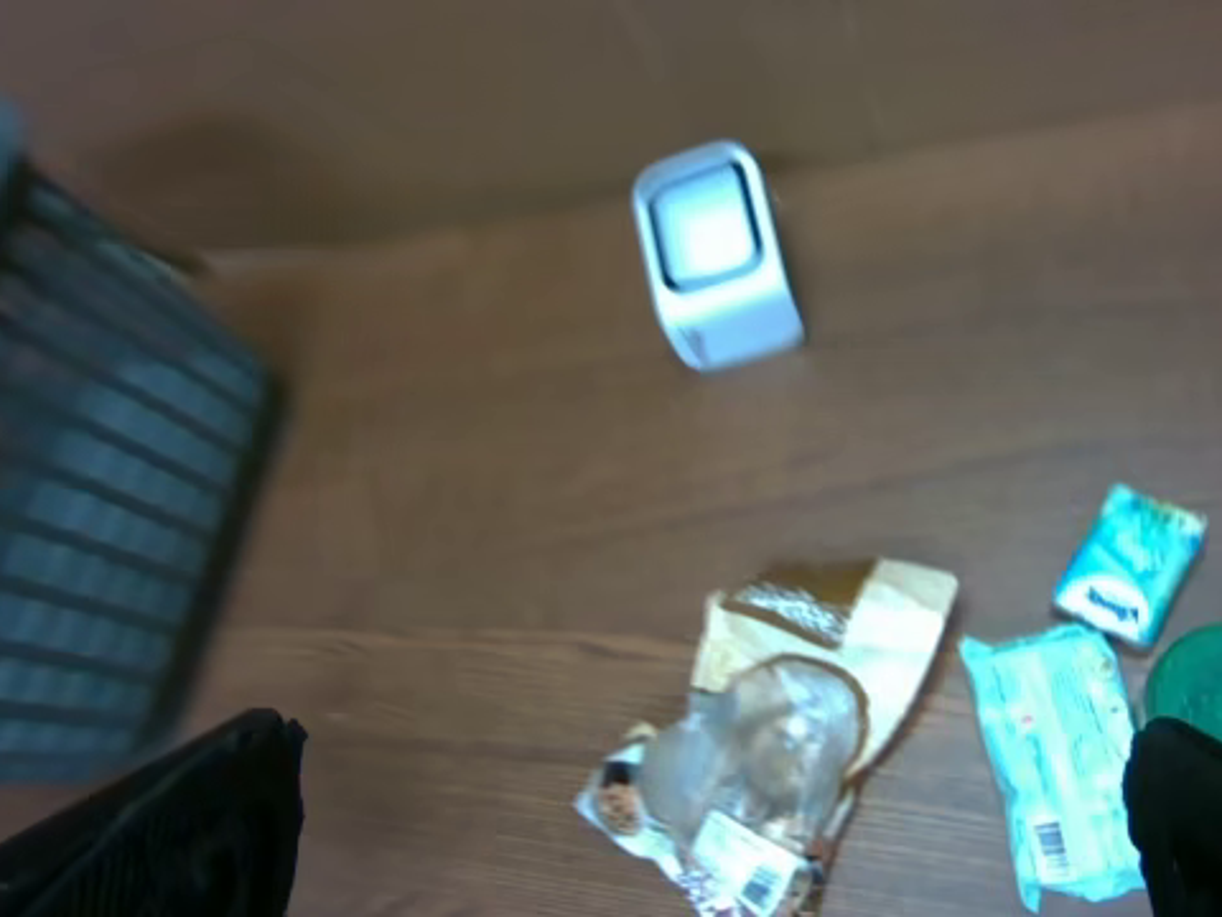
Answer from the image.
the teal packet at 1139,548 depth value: 42.1 cm
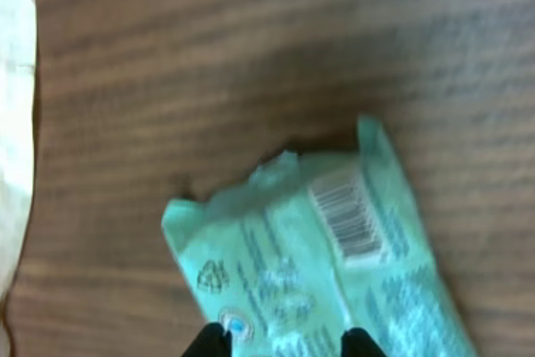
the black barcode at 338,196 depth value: 13.2 cm
